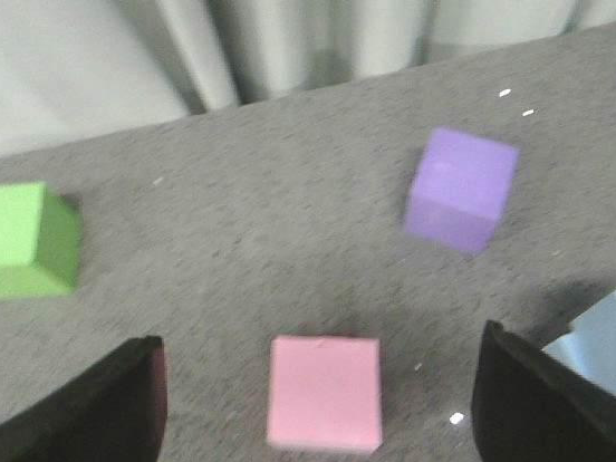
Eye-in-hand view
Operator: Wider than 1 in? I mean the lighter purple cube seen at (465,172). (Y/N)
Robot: Y
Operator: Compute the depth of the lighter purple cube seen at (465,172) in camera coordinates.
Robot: 14.6 in
